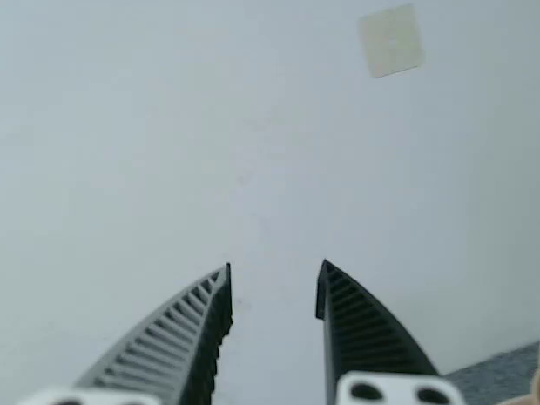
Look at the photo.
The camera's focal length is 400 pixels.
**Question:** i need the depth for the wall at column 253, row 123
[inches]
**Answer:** 19.0 in.

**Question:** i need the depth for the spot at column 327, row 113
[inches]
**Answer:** 19.1 in.

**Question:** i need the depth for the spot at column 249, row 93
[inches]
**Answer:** 18.7 in.

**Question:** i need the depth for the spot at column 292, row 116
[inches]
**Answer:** 19.0 in.

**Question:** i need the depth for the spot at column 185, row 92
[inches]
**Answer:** 18.6 in.

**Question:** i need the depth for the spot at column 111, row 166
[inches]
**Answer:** 19.1 in.

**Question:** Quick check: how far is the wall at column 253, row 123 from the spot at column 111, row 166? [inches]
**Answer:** 7.2 in.

